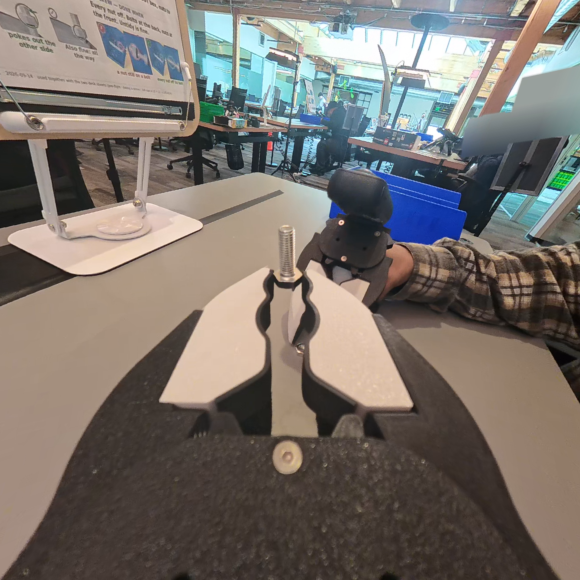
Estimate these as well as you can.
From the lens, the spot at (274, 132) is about 2871 mm away.
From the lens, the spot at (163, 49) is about 333 mm away.
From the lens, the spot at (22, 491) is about 144 mm away.
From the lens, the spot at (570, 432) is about 238 mm away.
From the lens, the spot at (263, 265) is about 388 mm away.
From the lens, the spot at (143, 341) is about 239 mm away.
